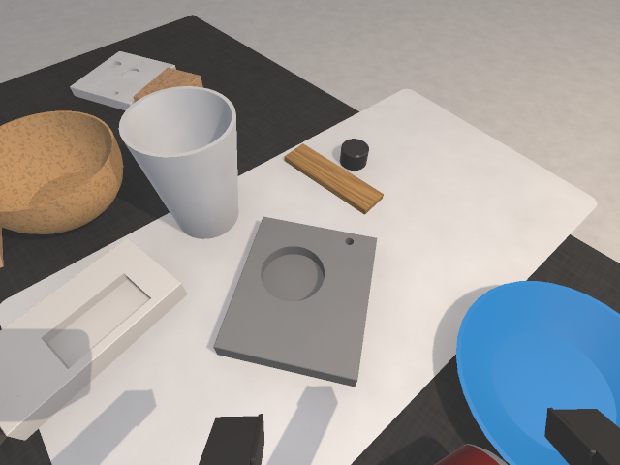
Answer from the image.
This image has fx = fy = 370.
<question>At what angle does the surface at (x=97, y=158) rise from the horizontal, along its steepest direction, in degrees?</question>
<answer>Approximately 53°.</answer>
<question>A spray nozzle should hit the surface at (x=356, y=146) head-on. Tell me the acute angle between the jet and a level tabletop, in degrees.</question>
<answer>Approximately 90°.</answer>
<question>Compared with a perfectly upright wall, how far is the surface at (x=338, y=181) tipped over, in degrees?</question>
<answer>Approximately 90°.</answer>
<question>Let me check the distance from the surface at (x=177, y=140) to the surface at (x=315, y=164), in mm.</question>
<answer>Approximately 135 millimetres.</answer>
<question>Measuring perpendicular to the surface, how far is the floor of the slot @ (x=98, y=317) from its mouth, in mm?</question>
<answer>Approximately 9 millimetres.</answer>
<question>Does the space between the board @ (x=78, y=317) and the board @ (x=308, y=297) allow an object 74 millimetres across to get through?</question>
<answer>Nope.</answer>
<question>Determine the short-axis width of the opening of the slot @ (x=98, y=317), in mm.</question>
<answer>Approximately 33 millimetres.</answer>
